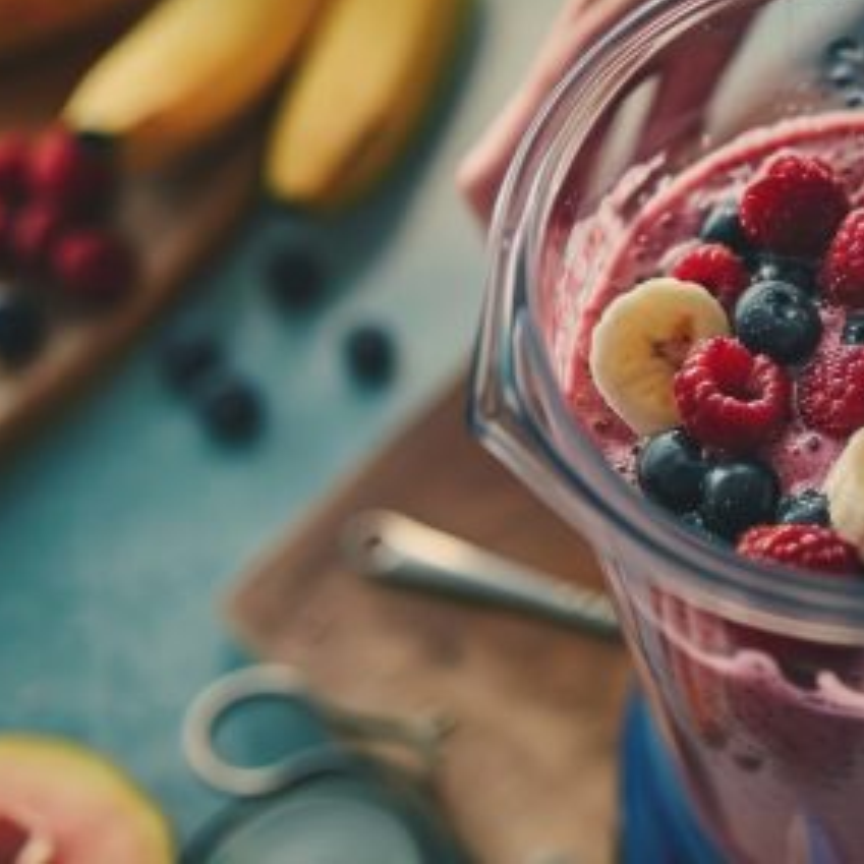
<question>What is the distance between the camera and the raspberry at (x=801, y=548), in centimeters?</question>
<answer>Close to 58.5 centimeters.</answer>
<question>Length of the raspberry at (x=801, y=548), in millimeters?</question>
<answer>Maybe 23 millimeters.</answer>
